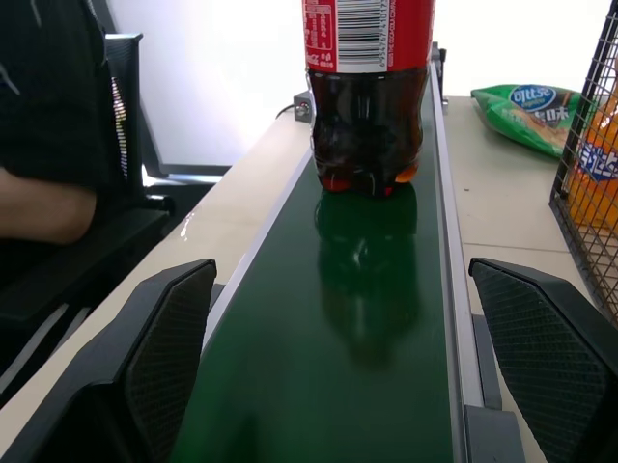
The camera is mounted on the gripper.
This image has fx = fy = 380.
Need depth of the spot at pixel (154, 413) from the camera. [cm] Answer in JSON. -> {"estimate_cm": 6.3}
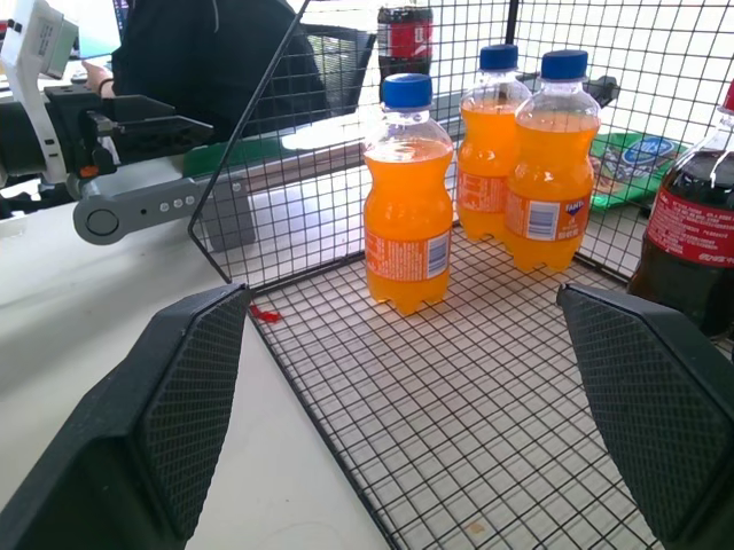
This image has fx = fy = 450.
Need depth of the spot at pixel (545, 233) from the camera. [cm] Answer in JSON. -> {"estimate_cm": 33.8}
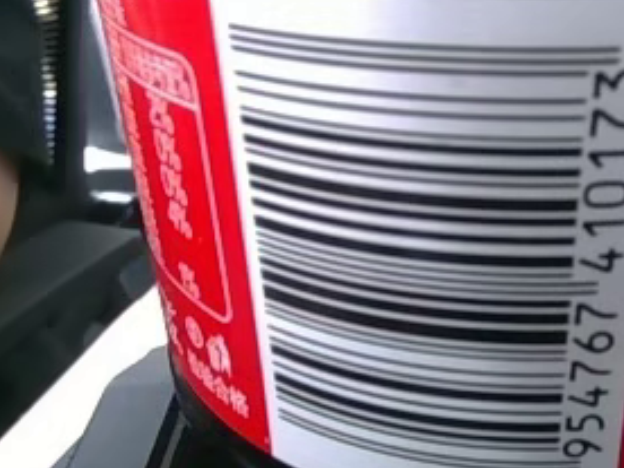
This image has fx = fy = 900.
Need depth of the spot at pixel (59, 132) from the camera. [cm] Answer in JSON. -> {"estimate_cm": 68.0}
